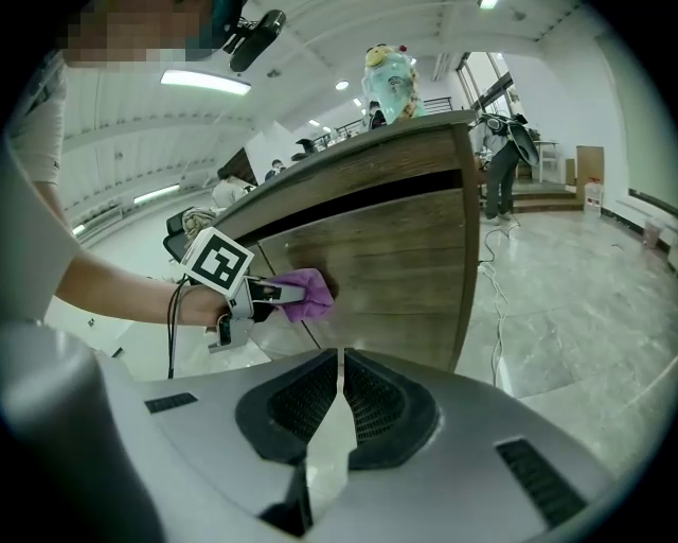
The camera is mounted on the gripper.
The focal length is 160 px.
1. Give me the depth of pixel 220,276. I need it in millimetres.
It's 164 mm away.
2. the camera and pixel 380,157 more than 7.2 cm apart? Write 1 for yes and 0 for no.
1
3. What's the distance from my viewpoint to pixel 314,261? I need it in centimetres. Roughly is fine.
Looks like 29 cm.
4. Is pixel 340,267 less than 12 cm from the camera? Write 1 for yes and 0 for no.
0
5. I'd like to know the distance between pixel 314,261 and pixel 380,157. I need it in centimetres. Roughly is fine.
It's about 20 cm.
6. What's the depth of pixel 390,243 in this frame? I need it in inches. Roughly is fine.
It's roughly 9 in from the lens.
